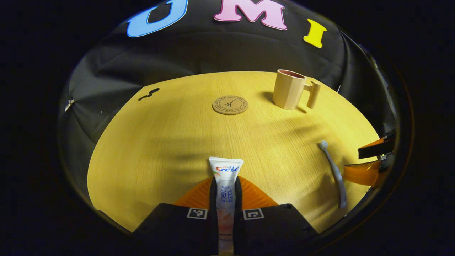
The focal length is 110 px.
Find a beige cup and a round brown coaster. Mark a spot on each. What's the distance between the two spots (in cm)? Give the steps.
Beige cup: pixel (291, 84), depth ≈ 20.2 cm
Round brown coaster: pixel (229, 105), depth ≈ 27.0 cm
Difference across the image ≈ 14.2 cm
Depth difference = 27.0 - 20.2 = 6.8 cm
Total distance = sqrt(difference across the image^2 + depth difference^2) = sqrt(14.2^2 + 6.8^2) = 15.7 cm
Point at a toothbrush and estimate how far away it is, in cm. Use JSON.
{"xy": [322, 145], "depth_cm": 16.2}
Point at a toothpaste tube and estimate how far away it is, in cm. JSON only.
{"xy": [226, 166], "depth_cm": 13.9}
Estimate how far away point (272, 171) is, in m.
0.144
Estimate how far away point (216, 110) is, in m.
0.258
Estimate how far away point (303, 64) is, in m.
0.462
